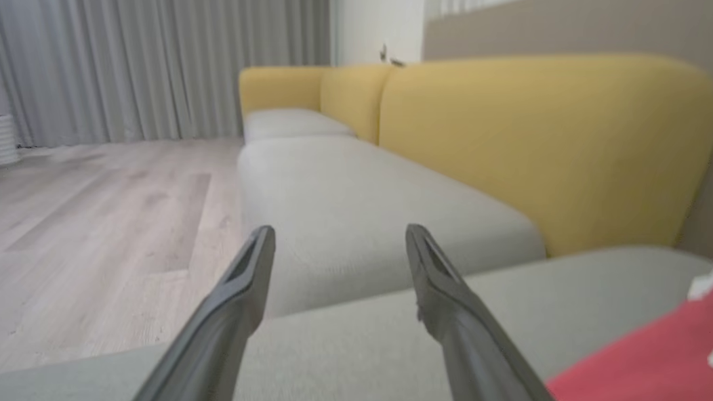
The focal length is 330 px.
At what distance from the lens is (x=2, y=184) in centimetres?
185.1

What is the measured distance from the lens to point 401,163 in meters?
1.05

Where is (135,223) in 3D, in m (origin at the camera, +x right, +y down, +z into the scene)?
(-0.995, 0.101, 1.418)

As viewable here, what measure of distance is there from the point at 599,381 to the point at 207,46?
3.63 m

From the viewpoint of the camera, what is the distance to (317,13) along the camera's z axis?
3314 mm

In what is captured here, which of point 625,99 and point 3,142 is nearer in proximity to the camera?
point 625,99

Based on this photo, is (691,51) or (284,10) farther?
(284,10)

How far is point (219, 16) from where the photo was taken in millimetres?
3037

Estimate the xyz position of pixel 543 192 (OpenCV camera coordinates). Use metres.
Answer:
(0.419, -0.018, 0.761)

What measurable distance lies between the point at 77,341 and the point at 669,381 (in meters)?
1.11

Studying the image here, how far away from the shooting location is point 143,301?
92.7cm

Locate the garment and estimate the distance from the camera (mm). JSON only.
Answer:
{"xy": [650, 364], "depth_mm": 275}

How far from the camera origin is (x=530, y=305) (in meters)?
0.40

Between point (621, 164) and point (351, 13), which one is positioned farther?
point (351, 13)

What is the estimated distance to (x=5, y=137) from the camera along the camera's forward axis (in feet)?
7.15

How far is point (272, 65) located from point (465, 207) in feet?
10.29

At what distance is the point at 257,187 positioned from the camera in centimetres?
94.4

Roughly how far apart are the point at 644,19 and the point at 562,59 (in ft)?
0.81
